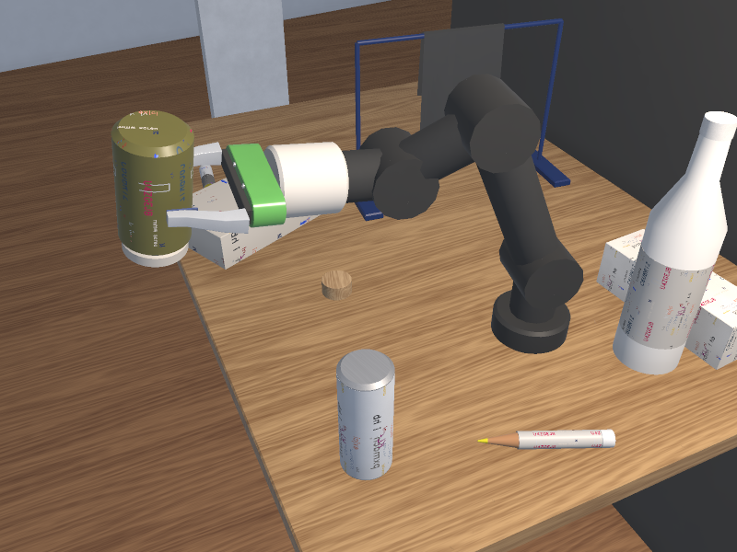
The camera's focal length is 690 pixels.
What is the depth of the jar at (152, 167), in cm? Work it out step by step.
Real size ≈ 14.6 cm
Edge pixels: (152, 110), (152, 266)
Size in pixels = 266 − 110 = 156 px
Depth = focal length × real size ÷ size in pixels = 690 × 14.6 ÷ 156 = 64.6 cm
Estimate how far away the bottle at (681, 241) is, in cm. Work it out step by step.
Real size ≈ 7.4 cm
Edge pixels: (646, 228), (717, 254)
Size in pixels = √((717 − 646)² + (254 − 228)²) = 76 px
Depth = focal length × real size ÷ size in pixels = 690 × 7.4 ÷ 76 = 67.2 cm
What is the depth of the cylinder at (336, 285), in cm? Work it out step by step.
Real size ≈ 3.8 cm
Edge pixels: (321, 285), (351, 285)
Size in pixels = 351 − 321 = 30 px
Depth = focal length × real size ÷ size in pixels = 690 × 3.8 ÷ 30 = 87.4 cm
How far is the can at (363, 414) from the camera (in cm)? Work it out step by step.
Real size ≈ 5.0 cm
Edge pixels: (338, 414), (392, 414)
Size in pixels = 392 − 338 = 54 px
Depth = focal length × real size ÷ size in pixels = 690 × 5.0 ÷ 54 = 63.9 cm
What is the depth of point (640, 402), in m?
0.767
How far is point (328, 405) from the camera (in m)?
0.765
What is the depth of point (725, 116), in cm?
65.4
